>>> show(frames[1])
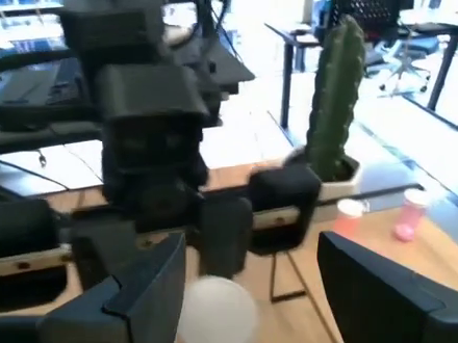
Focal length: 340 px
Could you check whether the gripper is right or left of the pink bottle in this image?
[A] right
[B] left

[B] left

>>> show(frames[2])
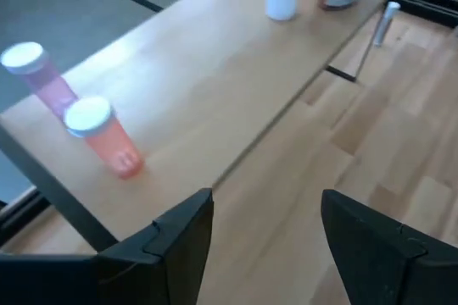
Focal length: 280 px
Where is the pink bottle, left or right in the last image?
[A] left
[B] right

[A] left

